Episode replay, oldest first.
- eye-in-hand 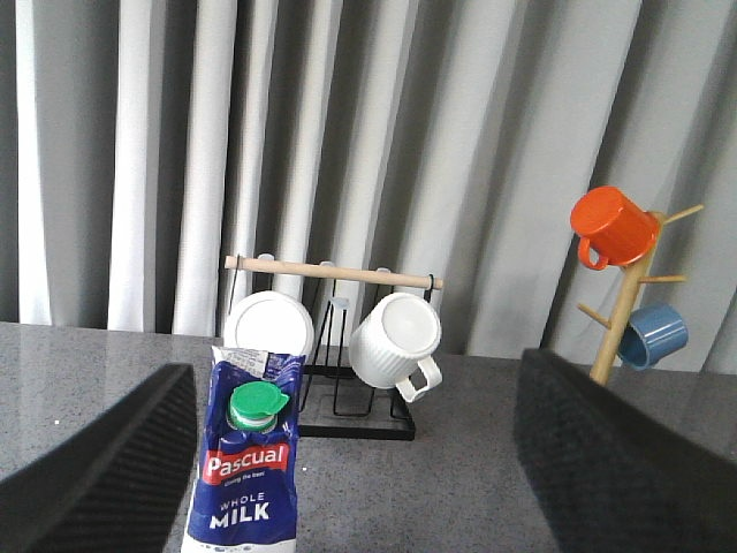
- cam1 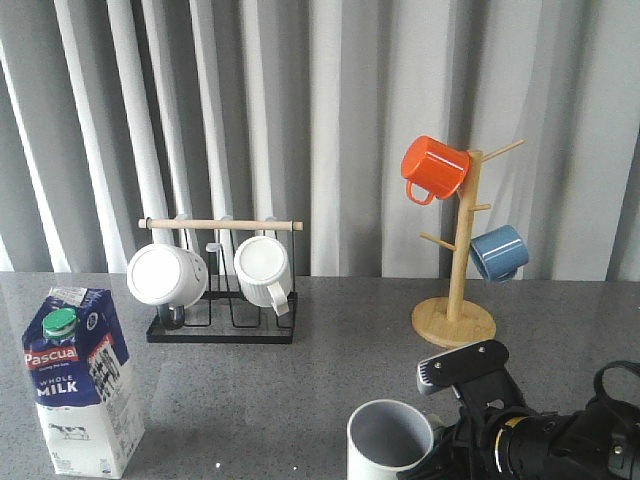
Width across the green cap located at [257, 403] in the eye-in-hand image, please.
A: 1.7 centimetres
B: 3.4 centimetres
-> B
